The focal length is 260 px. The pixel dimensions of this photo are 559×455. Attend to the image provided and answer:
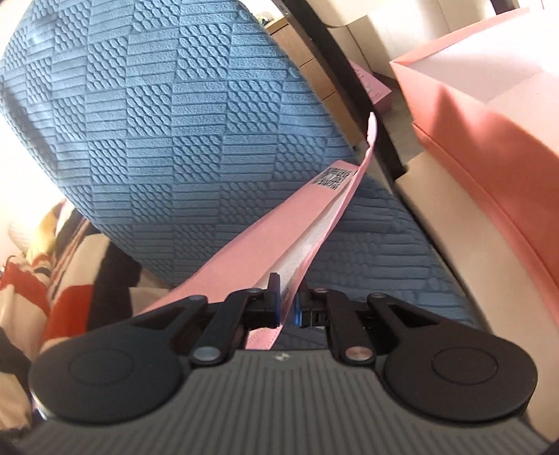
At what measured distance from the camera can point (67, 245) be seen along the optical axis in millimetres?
817

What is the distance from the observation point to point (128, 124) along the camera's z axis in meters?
0.224

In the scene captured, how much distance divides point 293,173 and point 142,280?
0.265 meters

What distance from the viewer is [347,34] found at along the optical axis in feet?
2.972

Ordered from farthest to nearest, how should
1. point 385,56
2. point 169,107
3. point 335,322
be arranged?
point 385,56 → point 169,107 → point 335,322

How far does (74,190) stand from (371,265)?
1.171 feet

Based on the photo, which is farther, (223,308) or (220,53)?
(220,53)

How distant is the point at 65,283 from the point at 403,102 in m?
1.185

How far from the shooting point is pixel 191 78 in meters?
0.206

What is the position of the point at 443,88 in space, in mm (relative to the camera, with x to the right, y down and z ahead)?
(112, -88, 137)

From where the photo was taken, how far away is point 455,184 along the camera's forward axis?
0.204m

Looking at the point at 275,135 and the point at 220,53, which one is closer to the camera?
the point at 220,53

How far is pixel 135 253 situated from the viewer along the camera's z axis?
0.312 m

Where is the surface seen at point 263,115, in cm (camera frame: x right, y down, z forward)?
(-1.8, -9.6, 23.5)

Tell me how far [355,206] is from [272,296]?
0.193 meters

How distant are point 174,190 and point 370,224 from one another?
214 mm

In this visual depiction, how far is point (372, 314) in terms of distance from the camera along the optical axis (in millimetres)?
75

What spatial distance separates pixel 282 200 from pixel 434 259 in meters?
0.174

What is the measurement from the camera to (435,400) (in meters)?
0.035

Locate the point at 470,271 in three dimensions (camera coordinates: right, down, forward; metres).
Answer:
(0.144, 0.042, 0.155)

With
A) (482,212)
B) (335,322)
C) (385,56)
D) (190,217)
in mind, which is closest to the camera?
(335,322)

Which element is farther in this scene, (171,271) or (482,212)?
(171,271)

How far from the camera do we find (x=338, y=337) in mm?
60
